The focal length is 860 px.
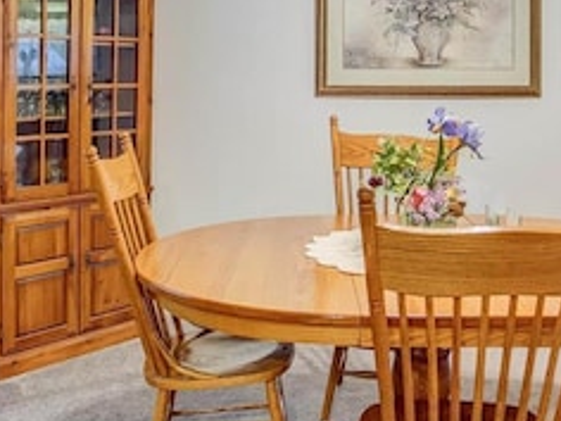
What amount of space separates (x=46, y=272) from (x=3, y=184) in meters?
0.41

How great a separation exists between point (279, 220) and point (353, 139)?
22.1 inches

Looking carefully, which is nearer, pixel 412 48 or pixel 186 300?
pixel 186 300

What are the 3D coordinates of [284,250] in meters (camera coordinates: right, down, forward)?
(0.02, 0.11, 2.39)

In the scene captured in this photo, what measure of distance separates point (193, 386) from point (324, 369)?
145cm

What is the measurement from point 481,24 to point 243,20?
1.17m

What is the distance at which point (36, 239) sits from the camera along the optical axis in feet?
11.9

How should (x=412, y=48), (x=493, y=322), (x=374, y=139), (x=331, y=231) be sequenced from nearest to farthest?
(x=493, y=322) < (x=331, y=231) < (x=374, y=139) < (x=412, y=48)

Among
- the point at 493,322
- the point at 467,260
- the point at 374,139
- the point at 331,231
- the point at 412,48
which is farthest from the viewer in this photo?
the point at 412,48

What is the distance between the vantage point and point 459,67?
4.09 meters

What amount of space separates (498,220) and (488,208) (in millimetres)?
44

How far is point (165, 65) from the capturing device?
14.1 feet

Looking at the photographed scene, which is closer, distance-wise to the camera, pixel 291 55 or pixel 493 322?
pixel 493 322

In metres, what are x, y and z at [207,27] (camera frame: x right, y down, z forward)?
(-0.35, -0.91, 4.24)

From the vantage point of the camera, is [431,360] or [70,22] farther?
[70,22]

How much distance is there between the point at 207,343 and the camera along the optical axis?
256 centimetres

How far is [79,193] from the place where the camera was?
149 inches

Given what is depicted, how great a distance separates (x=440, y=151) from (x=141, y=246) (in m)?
0.96

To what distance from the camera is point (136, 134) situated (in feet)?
13.3

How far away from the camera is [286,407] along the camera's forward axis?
10.4ft

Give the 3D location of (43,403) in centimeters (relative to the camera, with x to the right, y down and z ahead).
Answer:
(-85, 70, 328)

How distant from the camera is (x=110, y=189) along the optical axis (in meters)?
2.38

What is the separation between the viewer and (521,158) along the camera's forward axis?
4.11 meters
